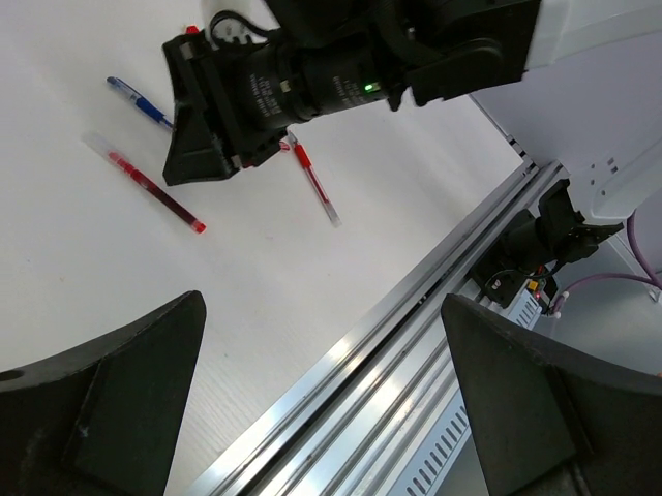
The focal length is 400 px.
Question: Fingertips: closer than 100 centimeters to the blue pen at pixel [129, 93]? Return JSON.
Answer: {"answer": true}

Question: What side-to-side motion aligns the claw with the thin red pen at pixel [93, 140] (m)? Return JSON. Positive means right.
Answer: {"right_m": -0.229}

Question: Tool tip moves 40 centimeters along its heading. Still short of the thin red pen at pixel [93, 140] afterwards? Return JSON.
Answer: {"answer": false}

